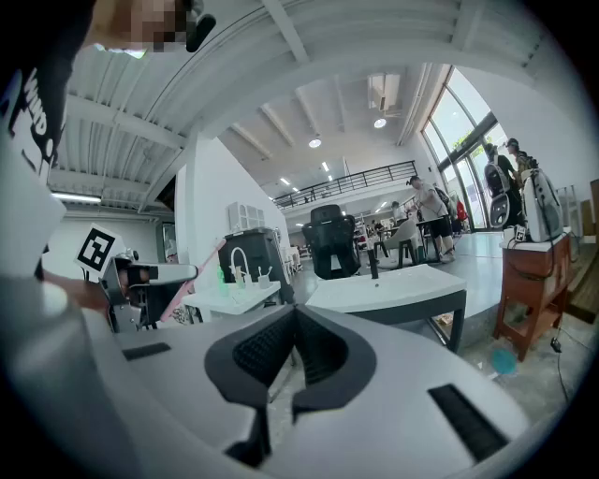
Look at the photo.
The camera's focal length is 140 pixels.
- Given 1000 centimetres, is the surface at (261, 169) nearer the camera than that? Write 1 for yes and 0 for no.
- 1
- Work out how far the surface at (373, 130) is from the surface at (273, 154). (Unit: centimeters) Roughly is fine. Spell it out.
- Four hundred seventy-three centimetres
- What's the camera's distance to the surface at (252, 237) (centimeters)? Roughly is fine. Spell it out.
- One hundred fifty centimetres
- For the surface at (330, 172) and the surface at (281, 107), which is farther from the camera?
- The surface at (330, 172)
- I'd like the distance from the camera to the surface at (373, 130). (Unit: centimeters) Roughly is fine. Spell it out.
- Four hundred ninety-seven centimetres
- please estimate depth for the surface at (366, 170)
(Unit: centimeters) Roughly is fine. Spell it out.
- Five hundred forty-two centimetres
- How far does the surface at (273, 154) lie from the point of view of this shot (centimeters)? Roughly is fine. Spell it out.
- Six hundred eight centimetres
